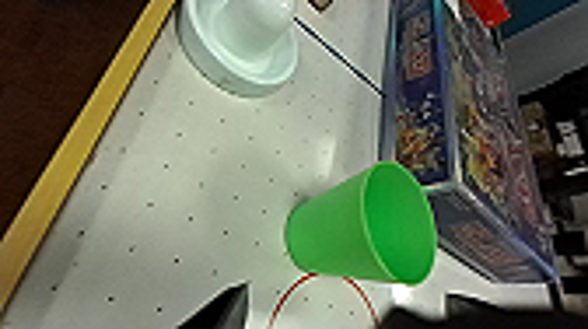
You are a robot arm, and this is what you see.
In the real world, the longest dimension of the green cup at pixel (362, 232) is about 101mm.
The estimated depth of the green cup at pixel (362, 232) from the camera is 173mm.
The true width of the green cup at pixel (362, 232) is 62mm.
